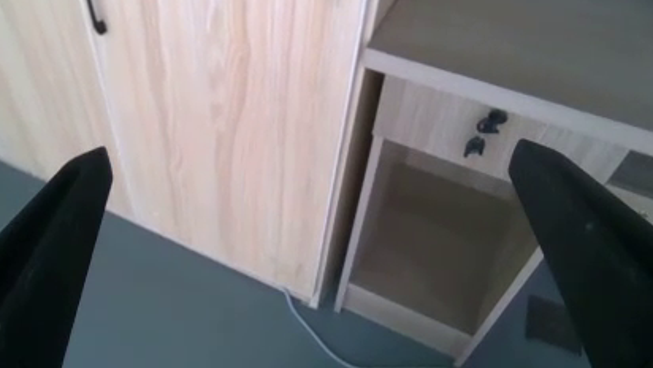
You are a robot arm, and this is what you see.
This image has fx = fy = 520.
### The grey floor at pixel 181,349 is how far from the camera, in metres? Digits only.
1.070

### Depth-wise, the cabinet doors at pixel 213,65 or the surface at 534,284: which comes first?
cabinet doors at pixel 213,65

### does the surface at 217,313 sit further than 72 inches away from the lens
No

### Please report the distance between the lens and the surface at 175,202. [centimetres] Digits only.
103.5

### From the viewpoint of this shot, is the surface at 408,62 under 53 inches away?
Yes

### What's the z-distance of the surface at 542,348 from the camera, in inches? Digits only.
45.1

